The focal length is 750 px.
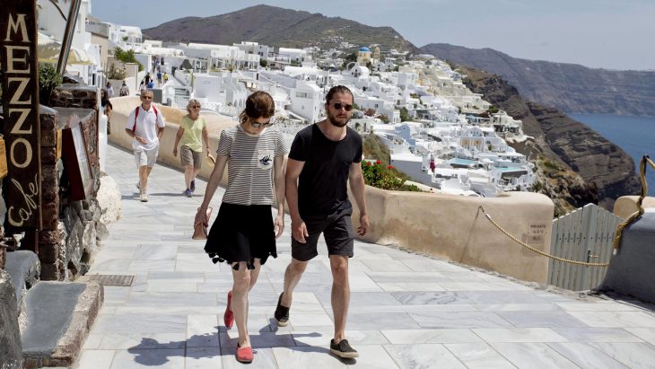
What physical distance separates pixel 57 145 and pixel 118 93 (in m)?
28.3

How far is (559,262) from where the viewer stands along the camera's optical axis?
386 inches

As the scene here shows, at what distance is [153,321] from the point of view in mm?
4941

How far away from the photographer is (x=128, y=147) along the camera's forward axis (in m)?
16.2

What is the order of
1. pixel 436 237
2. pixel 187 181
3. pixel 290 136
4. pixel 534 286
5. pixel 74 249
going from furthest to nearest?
1. pixel 290 136
2. pixel 187 181
3. pixel 436 237
4. pixel 534 286
5. pixel 74 249

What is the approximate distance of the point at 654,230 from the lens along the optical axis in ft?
20.4

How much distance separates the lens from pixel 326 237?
4.57m

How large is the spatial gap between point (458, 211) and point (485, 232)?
392mm

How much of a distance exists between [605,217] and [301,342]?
20.5 ft

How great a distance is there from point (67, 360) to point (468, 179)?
74063 mm

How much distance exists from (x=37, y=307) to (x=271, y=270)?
108 inches

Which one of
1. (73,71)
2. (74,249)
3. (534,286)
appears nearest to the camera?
(74,249)

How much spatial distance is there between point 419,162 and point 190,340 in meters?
72.5

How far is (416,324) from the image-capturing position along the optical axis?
525 centimetres

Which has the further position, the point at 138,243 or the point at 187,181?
the point at 187,181

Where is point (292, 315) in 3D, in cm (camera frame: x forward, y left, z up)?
(530, 25, -93)

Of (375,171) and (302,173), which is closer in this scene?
(302,173)

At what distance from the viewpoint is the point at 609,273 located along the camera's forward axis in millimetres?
6703

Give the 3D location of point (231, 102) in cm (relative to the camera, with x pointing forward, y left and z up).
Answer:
(7981, 1022, 873)

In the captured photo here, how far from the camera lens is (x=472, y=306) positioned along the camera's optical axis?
5.87 m

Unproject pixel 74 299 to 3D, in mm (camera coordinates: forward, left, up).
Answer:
(4531, 1538, -697)

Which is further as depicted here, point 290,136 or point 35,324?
point 290,136

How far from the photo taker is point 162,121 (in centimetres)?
1012
